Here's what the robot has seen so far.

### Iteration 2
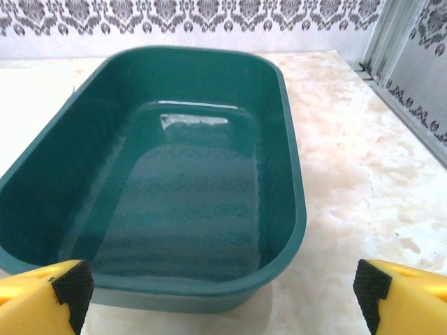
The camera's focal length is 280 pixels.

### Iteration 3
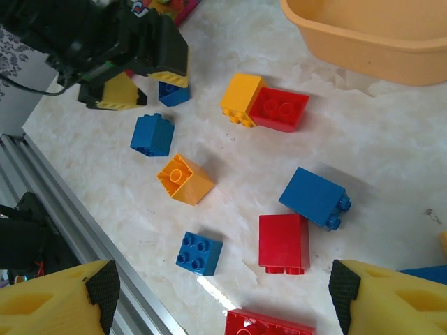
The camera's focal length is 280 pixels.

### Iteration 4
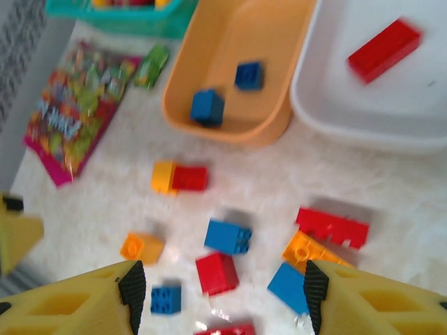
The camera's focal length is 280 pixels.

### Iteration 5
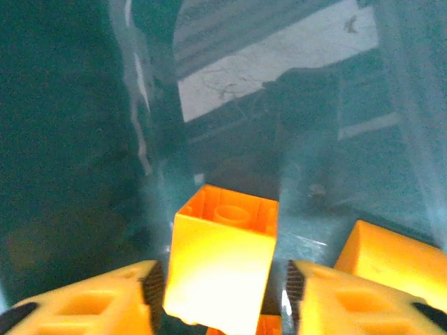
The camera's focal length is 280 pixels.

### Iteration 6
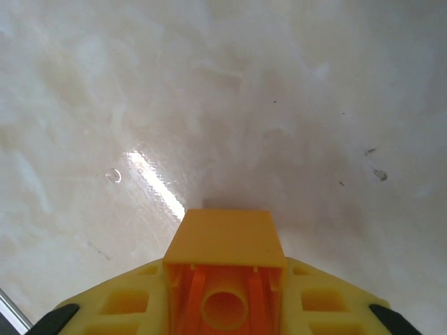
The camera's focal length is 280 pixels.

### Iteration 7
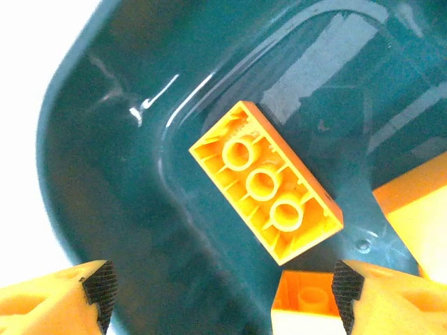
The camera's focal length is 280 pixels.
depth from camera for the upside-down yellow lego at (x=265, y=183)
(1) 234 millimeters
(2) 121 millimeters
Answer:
(2)
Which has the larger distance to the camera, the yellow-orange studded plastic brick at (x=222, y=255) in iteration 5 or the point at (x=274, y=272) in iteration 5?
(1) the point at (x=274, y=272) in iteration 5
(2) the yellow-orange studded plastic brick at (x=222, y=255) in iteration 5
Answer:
(1)
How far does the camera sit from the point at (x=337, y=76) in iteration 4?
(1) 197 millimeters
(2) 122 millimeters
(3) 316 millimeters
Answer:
(3)
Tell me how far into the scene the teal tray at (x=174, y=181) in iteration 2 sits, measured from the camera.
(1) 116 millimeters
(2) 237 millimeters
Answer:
(2)
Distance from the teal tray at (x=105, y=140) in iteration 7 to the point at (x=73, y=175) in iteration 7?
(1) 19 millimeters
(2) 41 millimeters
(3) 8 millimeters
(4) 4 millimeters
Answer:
(1)
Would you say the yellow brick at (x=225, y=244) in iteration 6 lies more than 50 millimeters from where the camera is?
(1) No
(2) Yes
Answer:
(2)
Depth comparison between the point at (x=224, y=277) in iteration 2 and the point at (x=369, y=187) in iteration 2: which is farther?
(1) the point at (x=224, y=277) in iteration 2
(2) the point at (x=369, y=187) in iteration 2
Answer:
(2)
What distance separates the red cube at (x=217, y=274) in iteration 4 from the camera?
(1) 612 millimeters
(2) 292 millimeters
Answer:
(2)
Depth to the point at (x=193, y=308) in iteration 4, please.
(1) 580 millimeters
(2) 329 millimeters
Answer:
(2)
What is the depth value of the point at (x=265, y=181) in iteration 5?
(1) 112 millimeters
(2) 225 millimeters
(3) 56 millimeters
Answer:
(1)
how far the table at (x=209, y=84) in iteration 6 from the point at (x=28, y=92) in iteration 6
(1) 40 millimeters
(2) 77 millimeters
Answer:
(2)
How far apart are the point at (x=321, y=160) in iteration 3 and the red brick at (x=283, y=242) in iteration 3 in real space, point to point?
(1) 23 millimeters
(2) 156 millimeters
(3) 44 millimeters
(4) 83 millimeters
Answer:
(4)
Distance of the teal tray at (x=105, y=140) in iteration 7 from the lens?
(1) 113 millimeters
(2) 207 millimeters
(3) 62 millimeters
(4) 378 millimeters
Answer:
(1)
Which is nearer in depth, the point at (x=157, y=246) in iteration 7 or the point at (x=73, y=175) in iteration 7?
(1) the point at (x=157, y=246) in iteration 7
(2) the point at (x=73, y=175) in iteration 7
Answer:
(2)
